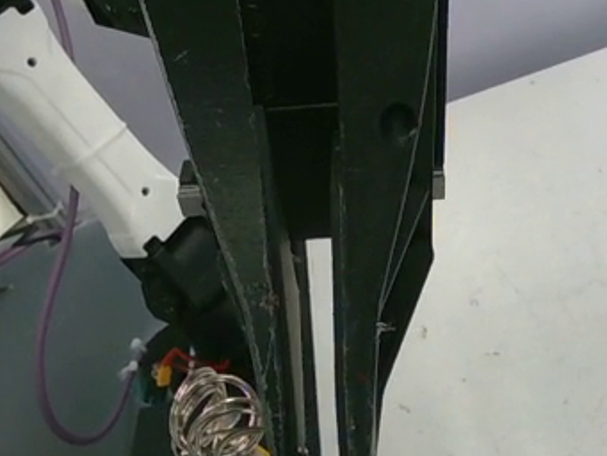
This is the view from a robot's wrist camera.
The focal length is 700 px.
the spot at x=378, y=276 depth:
14.2 cm
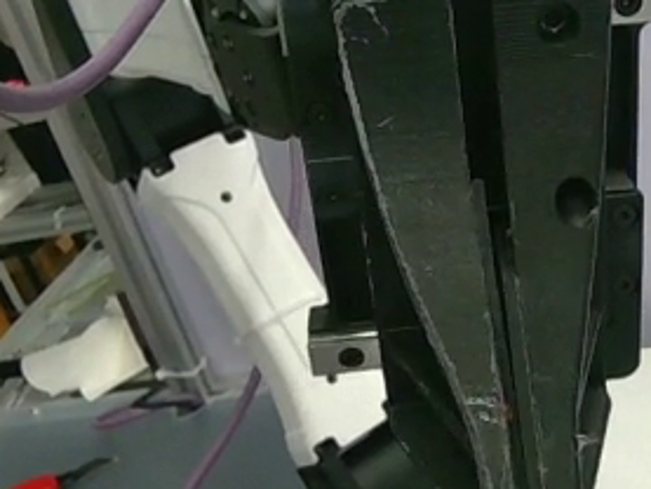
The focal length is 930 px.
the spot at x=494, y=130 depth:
16.5 cm
